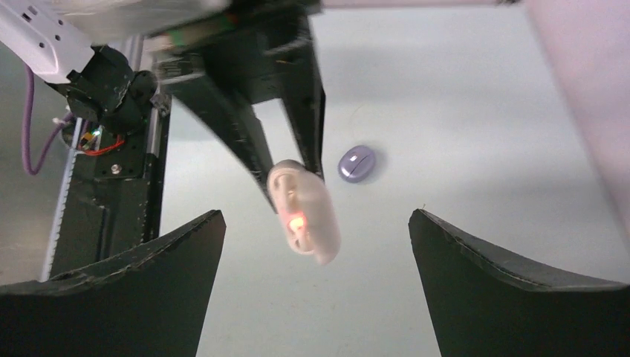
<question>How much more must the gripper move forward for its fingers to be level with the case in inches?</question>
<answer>0.7 inches.</answer>
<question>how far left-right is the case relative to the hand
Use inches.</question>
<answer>Left: 0.2 inches.</answer>
